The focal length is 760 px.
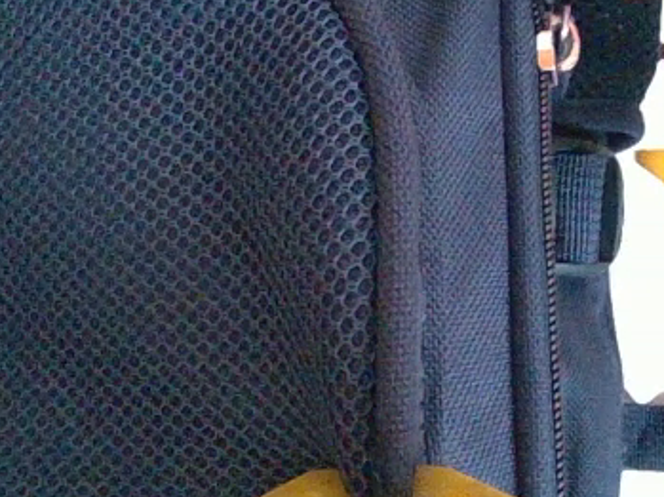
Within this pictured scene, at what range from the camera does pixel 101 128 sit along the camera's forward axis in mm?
100

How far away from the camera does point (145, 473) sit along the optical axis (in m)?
0.10

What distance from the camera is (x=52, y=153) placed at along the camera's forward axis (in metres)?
0.10

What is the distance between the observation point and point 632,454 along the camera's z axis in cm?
26.5

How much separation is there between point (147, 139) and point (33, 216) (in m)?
0.02

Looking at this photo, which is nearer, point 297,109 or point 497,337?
point 297,109

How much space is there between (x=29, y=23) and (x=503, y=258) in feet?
0.25

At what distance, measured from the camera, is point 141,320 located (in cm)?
9.6

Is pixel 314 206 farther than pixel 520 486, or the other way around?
pixel 520 486

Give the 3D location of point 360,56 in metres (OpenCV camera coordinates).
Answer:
(0.003, -0.022, 0.087)

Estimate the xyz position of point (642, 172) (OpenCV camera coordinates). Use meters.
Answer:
(0.115, -0.028, 0.275)

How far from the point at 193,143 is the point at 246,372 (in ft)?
0.10

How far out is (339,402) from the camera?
3.20 inches

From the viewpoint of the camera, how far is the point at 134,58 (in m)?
0.10

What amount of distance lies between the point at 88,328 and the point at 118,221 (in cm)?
1.4

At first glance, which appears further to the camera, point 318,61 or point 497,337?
point 497,337

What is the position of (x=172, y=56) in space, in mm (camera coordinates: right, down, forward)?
(-21, -25, 98)

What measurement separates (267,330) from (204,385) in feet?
0.04

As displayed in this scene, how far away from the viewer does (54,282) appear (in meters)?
0.10

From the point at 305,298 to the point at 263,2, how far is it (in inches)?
1.47

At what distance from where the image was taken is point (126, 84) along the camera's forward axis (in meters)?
0.10
